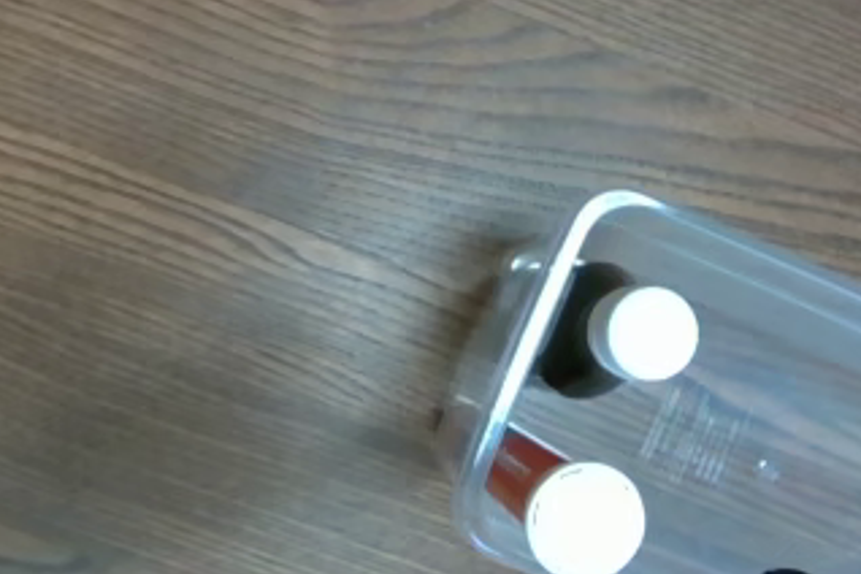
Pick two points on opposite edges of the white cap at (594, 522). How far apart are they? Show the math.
True size ≈ 3.3 cm
Edges: (526, 522), (643, 522)
Apparent size = 643 − 526 = 117 px
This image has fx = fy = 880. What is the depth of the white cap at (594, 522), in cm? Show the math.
Distance from the camera = focal length × true size ÷ apparent size = 880 × 3.3 ÷ 117 = 24.8 cm
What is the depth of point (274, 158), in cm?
38.0
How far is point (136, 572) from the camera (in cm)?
37.5
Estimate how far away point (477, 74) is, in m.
0.387
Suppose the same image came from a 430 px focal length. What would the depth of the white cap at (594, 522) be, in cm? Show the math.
Distance from the camera = focal length × true size ÷ apparent size = 430 × 3.3 ÷ 117 = 12.1 cm
